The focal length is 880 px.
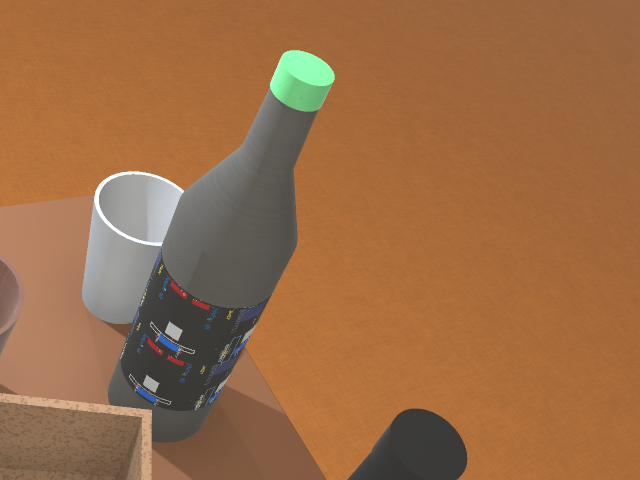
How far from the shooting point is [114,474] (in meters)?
0.583

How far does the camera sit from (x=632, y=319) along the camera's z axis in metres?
2.092

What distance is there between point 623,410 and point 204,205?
1563mm

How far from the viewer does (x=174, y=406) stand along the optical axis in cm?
59.2

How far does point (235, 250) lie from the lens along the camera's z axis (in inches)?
19.64

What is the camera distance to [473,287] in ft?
6.377

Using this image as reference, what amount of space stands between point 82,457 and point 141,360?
0.071m

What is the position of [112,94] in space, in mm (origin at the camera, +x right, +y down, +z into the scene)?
(-458, -321, 1936)

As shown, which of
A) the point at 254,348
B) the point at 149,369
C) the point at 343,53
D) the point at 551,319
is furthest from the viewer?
the point at 343,53

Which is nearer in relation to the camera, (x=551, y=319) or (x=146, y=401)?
(x=146, y=401)

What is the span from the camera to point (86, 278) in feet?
2.176

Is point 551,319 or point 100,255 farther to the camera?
point 551,319

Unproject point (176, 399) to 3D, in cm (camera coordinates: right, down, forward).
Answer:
(-9.6, 10.7, 58.6)

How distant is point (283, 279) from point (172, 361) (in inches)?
45.99

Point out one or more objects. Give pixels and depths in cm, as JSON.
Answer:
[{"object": "bottle", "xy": [220, 262], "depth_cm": 50.2}]

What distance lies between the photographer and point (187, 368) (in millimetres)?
564

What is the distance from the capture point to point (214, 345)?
0.551 meters

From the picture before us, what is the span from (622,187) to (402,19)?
853mm
